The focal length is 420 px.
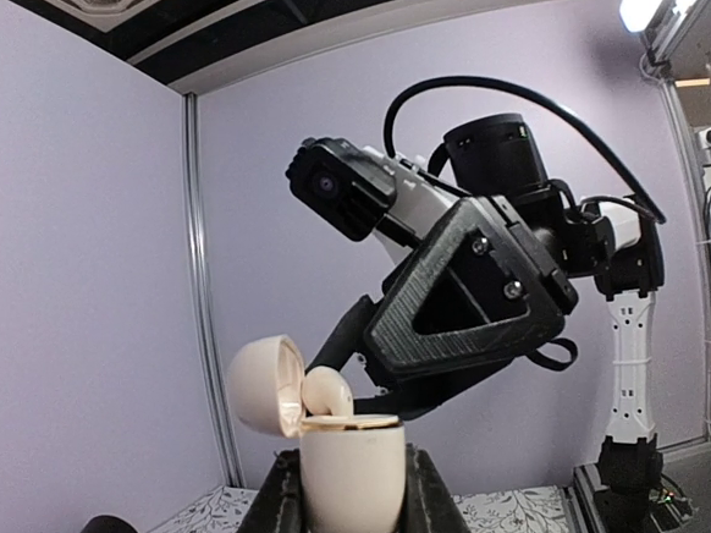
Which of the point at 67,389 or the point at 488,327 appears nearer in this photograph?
the point at 488,327

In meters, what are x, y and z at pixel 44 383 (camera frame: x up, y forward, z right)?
(-0.179, 0.491, -0.468)

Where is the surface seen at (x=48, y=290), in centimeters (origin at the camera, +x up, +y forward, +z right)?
(-4.0, 52.8, -47.9)

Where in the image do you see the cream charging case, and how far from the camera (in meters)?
[352,476], 0.070 meters

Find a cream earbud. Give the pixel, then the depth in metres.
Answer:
[328, 391], 0.102 metres

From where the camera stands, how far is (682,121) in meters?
0.58

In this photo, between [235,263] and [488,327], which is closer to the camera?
[488,327]

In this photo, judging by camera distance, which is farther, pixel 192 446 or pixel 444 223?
pixel 192 446

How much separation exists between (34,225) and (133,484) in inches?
18.70

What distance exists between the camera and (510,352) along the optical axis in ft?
0.45

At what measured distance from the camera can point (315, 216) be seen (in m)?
0.82

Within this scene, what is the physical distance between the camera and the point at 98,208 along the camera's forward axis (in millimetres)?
647

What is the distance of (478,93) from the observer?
2.369 feet

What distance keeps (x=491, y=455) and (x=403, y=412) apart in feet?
2.06

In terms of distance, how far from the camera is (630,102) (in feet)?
2.06

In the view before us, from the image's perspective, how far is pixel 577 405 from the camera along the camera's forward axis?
2.142 feet

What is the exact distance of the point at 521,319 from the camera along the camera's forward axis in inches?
5.57

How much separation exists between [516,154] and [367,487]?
21.7cm

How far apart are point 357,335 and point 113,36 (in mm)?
2340
